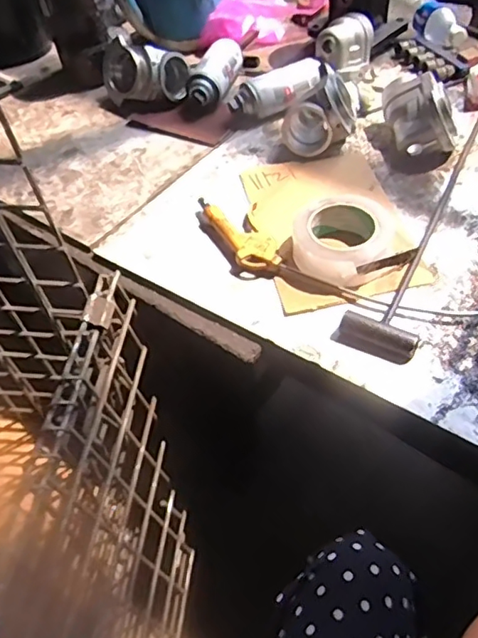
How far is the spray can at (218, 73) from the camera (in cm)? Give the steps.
Endpoints: (238, 42), (195, 102)
Actual size ≈ 12.2 cm
Size in the image = sqrt((238 - 195)^2 + (102 - 42)^2) = 74 px
Focal length ≈ 550 px
Depth = focal length * actual size / size in the image = 550 * 12.2 / 74 = 90.7 cm
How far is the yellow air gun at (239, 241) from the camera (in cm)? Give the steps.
Endpoints: (202, 213), (281, 260)
Actual size ≈ 11.8 cm
Size in the image = sqrt((281 - 202)^2 + (260 - 213)^2) = 92 px
Depth = focal length * actual size / size in the image = 550 * 11.8 / 92 = 70.5 cm
